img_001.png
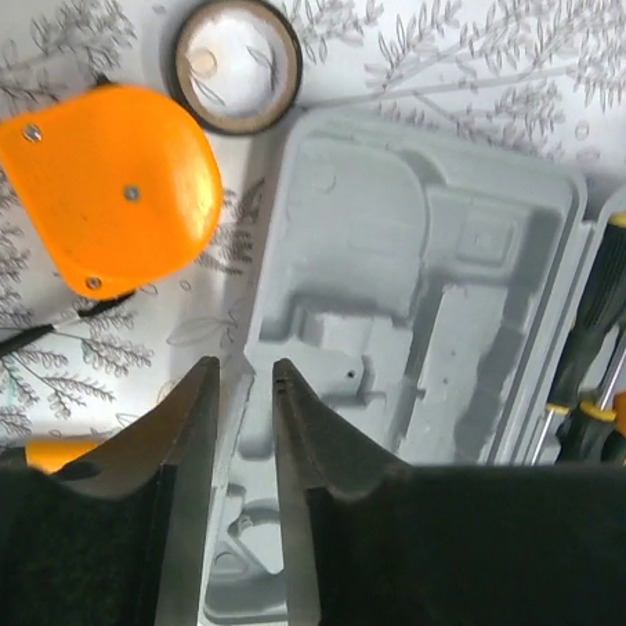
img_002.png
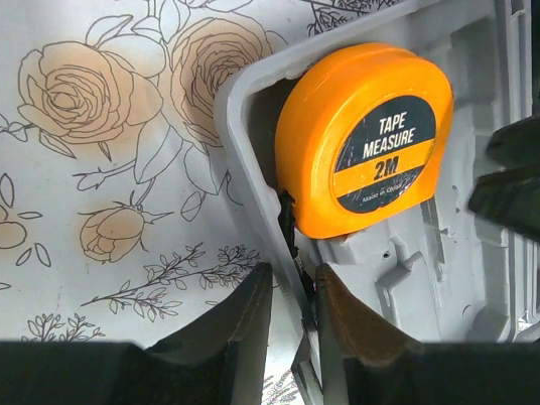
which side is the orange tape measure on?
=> right
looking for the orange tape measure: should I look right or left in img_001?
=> left
